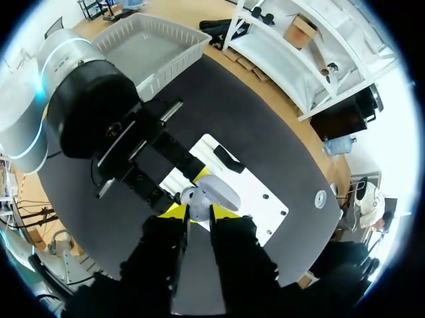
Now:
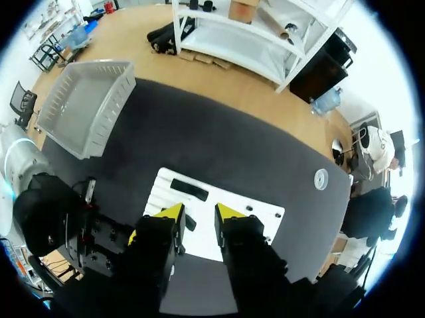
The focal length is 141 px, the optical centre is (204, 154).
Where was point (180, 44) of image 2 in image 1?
[229, 42]
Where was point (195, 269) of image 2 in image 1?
[196, 243]
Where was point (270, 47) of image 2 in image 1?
[307, 77]
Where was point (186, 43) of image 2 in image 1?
[234, 43]
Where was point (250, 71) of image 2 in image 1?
[281, 91]
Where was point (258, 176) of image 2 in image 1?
[278, 173]
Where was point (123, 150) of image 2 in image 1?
hidden
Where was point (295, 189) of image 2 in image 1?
[300, 197]
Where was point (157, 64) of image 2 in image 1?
hidden
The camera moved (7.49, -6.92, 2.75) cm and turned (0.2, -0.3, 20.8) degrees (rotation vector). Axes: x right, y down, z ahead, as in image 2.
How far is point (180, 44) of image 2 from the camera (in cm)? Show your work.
Match in image 1: (229, 42)
Lens distortion: too large to triangulate
Depth ≈ 108.7 cm
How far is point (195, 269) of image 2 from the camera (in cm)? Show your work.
Match in image 1: (196, 243)
Lens distortion: too large to triangulate
Depth ≈ 23.9 cm
